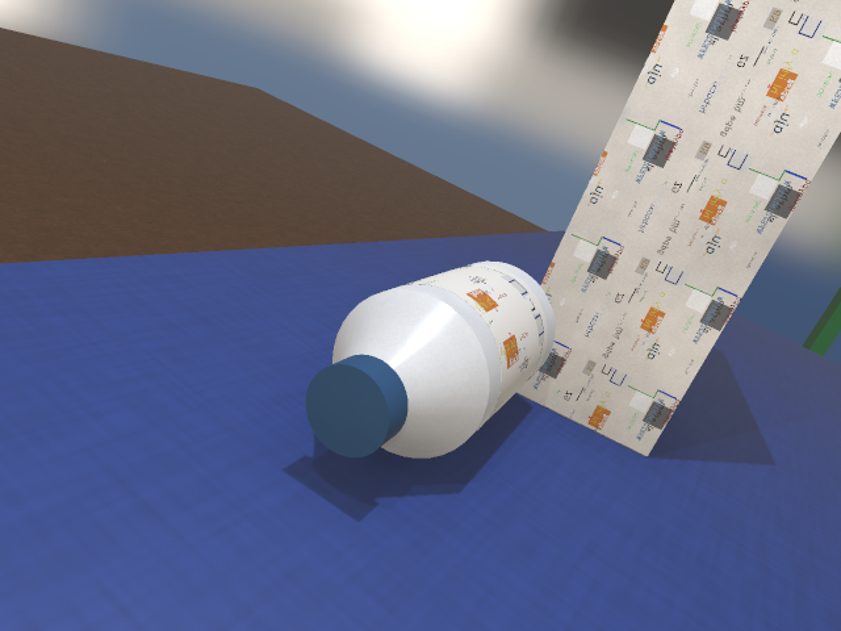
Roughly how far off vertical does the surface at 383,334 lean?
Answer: 50°.
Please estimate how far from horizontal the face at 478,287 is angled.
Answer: 3°.
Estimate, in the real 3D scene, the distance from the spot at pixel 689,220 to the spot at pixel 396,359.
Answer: 6.6 inches.
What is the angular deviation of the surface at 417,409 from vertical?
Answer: 9°.
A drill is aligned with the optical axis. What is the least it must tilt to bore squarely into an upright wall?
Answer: 20°.
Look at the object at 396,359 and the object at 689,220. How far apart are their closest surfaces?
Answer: 0.5 inches.
